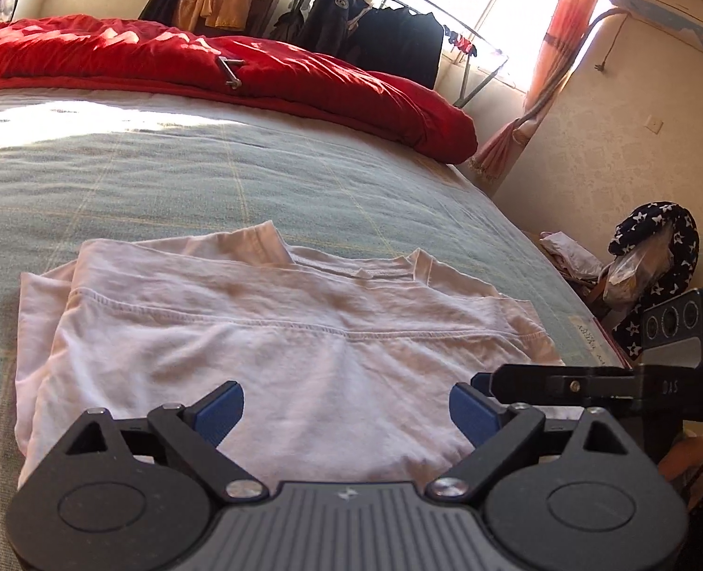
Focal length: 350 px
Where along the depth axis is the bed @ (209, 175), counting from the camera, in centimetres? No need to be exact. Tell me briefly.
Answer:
Measured from the camera, the bed @ (209, 175) is 38 centimetres away.
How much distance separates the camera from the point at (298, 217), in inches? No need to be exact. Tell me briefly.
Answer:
The point at (298, 217) appears at a camera distance of 15 inches.
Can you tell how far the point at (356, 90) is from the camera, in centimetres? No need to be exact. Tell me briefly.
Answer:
The range from the camera to the point at (356, 90) is 71 centimetres.
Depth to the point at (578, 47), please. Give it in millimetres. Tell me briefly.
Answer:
Relative to the camera, the point at (578, 47) sits at a depth of 1307 millimetres.
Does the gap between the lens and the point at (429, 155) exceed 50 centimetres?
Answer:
Yes.
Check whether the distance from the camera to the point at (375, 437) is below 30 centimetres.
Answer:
Yes.
